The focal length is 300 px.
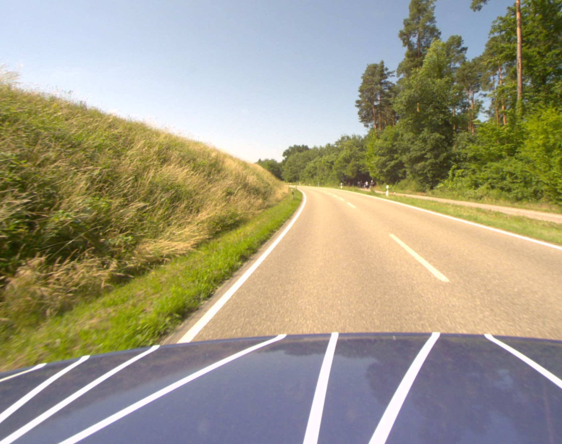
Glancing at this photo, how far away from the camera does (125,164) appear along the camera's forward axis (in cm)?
1043

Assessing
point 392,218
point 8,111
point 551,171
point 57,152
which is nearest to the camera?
point 57,152

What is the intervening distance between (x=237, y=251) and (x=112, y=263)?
7.75ft

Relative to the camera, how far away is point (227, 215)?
1254 cm

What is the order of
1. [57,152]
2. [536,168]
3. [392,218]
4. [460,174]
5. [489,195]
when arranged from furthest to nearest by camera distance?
[460,174], [489,195], [536,168], [392,218], [57,152]

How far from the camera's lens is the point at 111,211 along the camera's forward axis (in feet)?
25.7

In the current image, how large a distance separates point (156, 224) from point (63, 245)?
72.7 inches

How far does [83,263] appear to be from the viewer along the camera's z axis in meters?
6.53

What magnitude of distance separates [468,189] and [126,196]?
85.2 feet

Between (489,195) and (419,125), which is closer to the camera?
(489,195)

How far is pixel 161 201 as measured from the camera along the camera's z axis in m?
9.31

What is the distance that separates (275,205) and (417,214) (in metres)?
11.3

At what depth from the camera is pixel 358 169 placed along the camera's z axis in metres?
70.8

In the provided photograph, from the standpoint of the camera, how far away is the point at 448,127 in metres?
29.6

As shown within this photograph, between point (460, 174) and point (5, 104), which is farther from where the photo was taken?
point (460, 174)

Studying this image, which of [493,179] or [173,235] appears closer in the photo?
[173,235]

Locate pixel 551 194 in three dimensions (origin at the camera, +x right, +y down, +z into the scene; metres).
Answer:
(15.08, -1.38, 14.10)

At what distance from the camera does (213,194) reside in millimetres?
13319

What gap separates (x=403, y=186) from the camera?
128ft

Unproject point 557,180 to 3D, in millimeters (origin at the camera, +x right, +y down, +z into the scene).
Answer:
(14465, -2024, 13133)

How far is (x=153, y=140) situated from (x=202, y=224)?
281 inches

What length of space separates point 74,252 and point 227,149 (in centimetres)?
2118

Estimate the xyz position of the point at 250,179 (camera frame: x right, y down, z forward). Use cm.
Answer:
(-206, -324, 2278)
